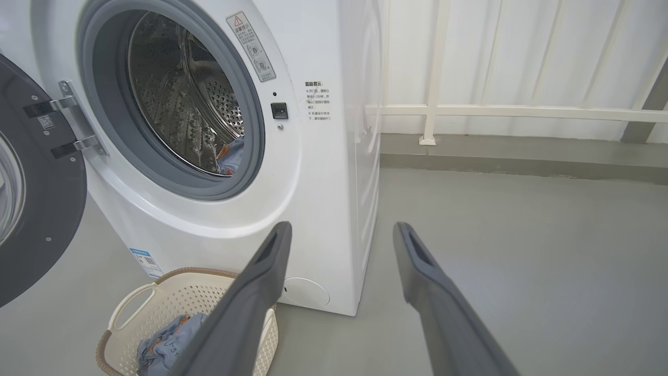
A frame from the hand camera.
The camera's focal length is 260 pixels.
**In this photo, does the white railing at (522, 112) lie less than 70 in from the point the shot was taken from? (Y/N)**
Y.

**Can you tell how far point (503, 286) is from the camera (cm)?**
58 cm.

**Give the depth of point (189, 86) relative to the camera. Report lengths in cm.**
72 cm.

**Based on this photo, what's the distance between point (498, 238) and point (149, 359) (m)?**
0.87 m.

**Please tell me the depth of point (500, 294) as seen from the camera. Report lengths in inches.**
22 in.

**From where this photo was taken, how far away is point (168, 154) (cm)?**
53 cm.

